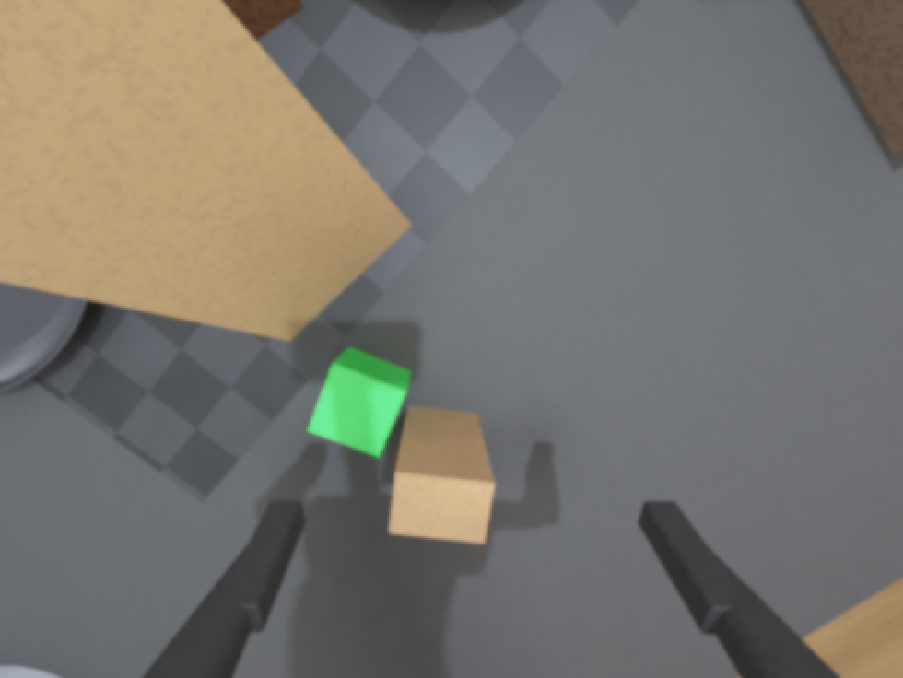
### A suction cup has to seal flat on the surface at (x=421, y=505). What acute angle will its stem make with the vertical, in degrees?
0

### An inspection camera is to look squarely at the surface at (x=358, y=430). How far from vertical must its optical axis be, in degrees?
0

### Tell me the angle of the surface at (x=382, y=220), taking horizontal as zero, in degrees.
64

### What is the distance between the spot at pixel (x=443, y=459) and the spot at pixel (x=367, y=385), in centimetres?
5

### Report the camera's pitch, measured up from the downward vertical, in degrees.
12

